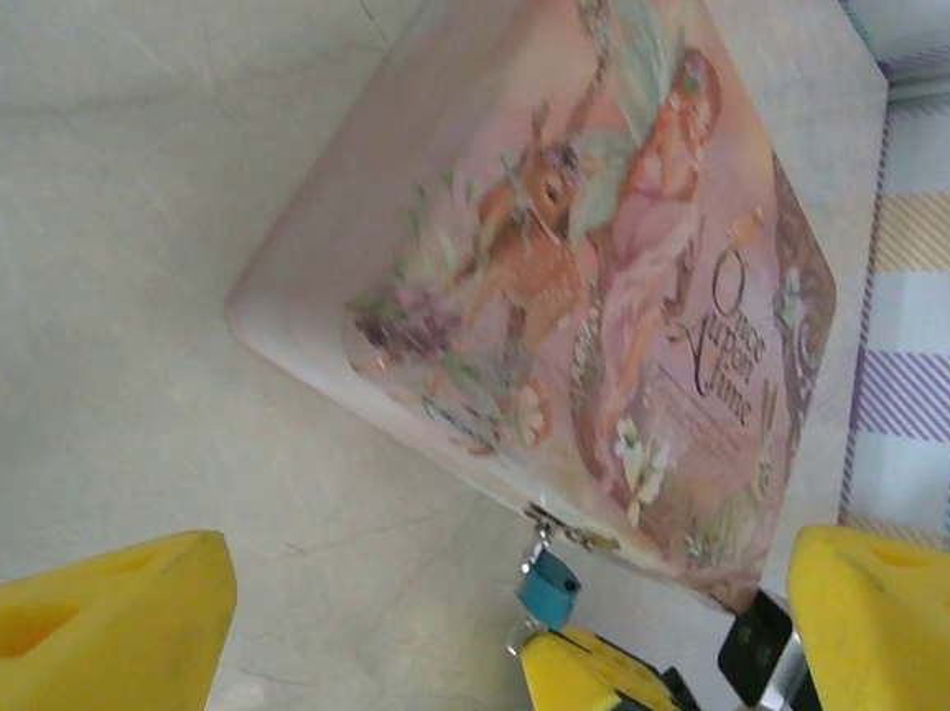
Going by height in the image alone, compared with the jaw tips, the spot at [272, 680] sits lower.
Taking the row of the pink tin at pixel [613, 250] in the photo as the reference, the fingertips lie below it.
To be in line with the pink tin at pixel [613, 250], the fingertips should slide 3.3 centimeters to the right.
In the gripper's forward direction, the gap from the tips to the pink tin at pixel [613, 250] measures 11.8 centimeters.
